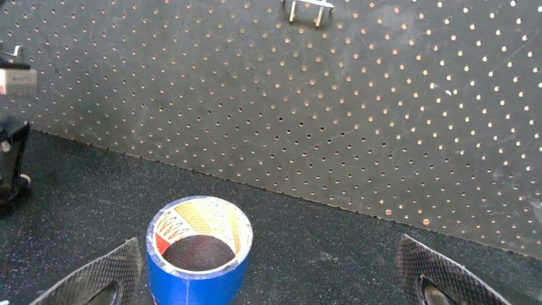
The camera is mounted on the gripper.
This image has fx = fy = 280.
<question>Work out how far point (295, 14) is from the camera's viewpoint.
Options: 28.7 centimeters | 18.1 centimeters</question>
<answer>28.7 centimeters</answer>
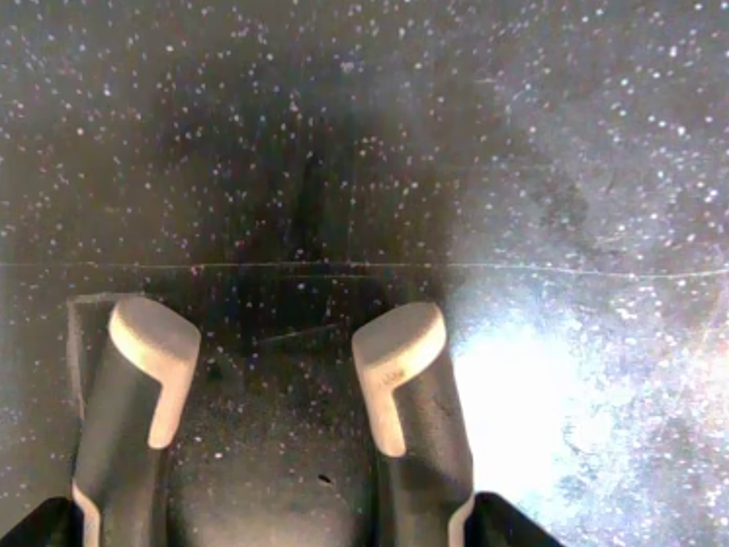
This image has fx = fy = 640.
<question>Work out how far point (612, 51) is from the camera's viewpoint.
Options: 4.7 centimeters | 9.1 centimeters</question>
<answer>9.1 centimeters</answer>
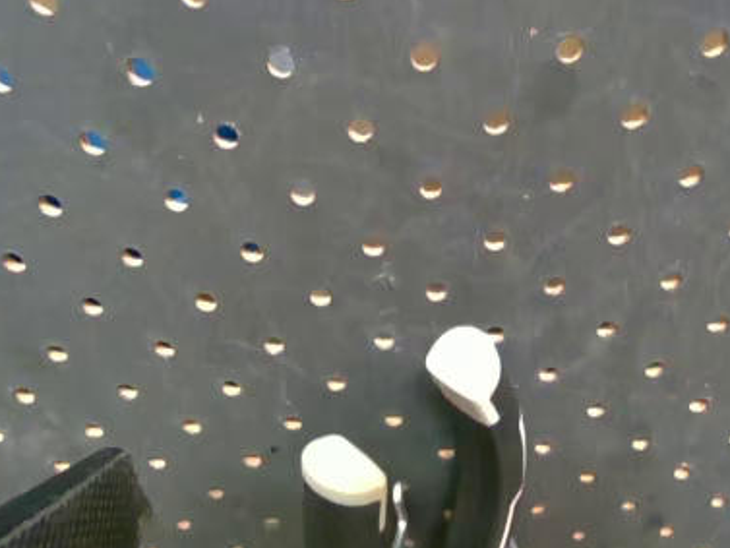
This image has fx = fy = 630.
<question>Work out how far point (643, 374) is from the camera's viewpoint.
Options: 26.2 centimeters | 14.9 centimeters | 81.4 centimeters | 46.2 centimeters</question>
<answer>14.9 centimeters</answer>
